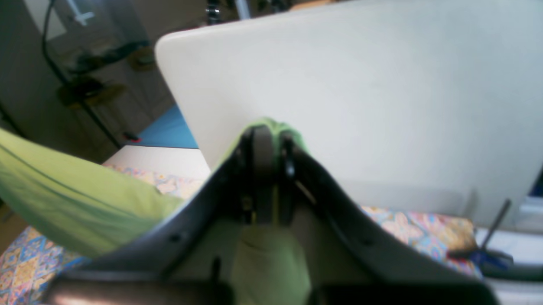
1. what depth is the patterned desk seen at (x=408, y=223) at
55.4 centimeters, roughly.
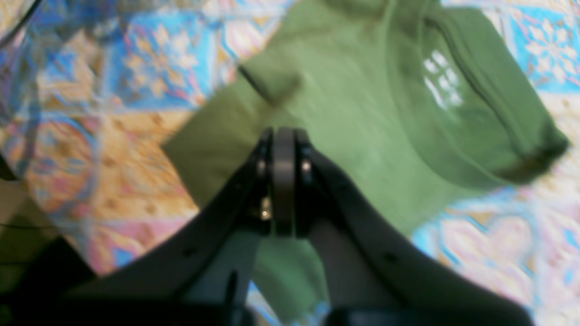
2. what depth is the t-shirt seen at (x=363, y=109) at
21.6 centimeters, roughly.
